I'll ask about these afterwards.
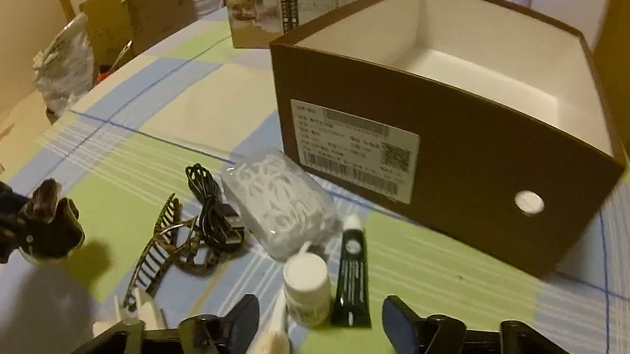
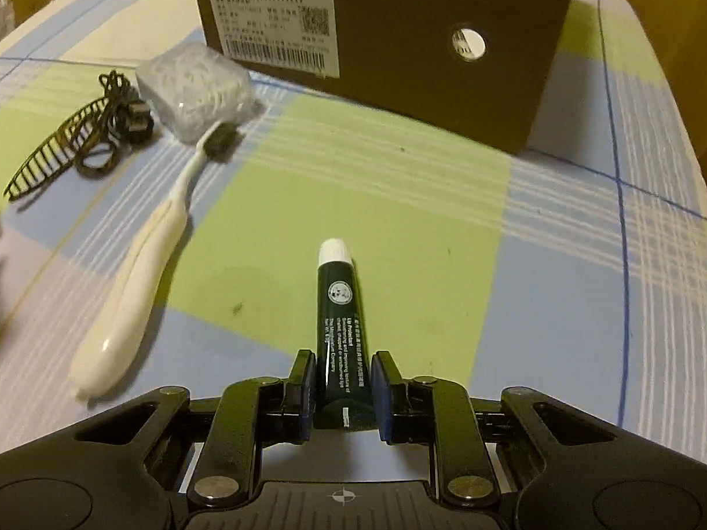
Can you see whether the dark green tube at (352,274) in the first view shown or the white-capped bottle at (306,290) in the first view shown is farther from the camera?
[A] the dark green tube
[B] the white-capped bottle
[A] the dark green tube
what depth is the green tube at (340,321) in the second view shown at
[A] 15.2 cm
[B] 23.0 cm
[A] 15.2 cm
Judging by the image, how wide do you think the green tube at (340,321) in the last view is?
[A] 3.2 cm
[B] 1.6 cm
[B] 1.6 cm
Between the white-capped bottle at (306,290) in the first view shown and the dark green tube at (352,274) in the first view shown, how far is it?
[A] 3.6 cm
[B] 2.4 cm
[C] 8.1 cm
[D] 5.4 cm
[D] 5.4 cm
